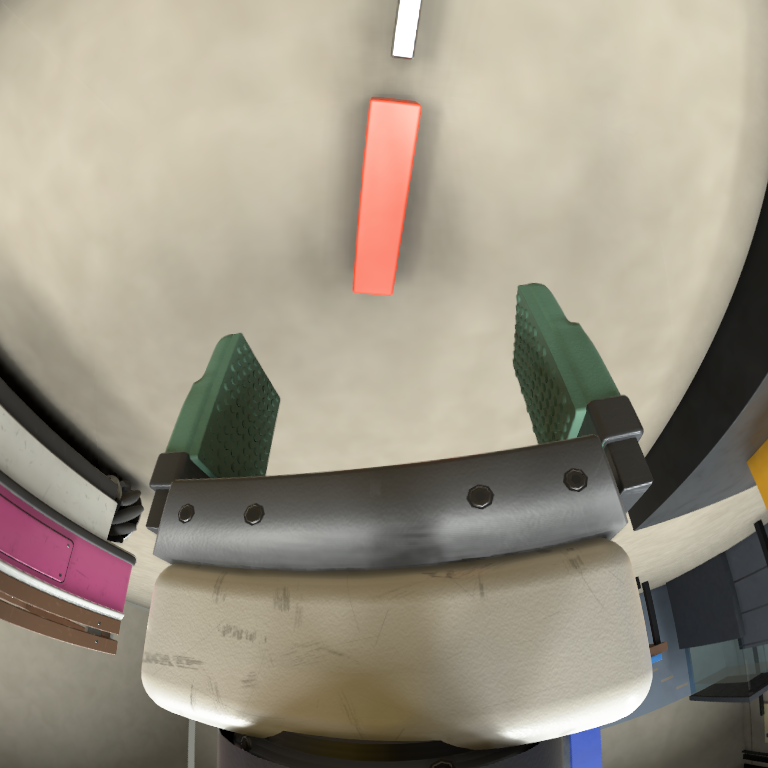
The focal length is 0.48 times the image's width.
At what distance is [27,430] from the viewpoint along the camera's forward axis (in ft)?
1.050

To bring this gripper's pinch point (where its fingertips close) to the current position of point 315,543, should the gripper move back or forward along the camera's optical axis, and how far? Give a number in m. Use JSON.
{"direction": "back", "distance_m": 0.070}

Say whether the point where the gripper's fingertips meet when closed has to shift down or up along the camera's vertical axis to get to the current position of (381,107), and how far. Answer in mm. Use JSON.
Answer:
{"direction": "up", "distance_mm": 132}

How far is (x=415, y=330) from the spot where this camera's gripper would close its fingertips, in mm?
183

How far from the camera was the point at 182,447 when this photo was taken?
0.297ft

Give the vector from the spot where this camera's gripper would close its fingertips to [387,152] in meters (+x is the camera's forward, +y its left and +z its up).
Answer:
(0.045, -0.002, 0.115)

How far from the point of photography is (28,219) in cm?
19.2

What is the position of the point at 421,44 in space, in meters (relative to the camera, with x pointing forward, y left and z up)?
(0.146, -0.021, 0.193)

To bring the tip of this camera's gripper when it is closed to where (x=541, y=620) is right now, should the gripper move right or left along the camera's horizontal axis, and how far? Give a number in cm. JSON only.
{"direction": "right", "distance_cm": 2.4}

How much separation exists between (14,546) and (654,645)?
3730 mm

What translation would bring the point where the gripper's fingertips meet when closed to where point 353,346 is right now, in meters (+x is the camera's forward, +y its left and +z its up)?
(0.191, 0.027, 0.020)

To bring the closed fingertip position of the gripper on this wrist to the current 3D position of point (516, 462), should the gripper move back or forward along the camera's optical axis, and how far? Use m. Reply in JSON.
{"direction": "back", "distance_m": 0.067}

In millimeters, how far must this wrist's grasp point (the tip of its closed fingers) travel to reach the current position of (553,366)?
62

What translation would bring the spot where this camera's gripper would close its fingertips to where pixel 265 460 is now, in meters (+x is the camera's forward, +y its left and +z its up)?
(-0.003, 0.043, -0.041)

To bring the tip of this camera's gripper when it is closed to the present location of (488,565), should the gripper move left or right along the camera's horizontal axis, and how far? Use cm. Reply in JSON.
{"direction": "right", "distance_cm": 1.7}

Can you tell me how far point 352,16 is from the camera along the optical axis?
13.2 centimetres

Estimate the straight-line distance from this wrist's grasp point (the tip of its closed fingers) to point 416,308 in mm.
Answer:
170

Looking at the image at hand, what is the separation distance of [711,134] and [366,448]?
48.1cm

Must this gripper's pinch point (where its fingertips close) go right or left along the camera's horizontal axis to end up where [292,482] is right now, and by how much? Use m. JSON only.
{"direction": "left", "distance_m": 0.018}

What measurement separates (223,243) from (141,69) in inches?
5.77
